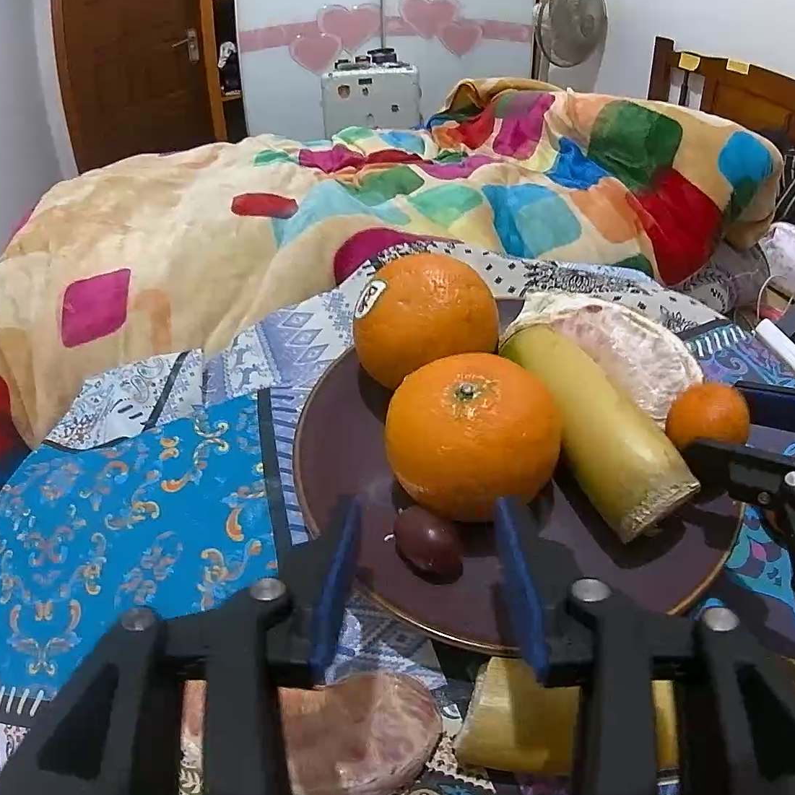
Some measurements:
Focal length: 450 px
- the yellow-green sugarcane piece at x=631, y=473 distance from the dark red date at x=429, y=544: 7.2 cm
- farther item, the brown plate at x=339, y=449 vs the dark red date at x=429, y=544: the brown plate
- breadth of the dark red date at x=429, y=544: 2.5 cm
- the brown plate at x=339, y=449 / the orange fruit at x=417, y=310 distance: 6.7 cm
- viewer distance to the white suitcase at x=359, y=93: 130.0 cm
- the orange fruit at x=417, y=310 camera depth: 18.1 cm
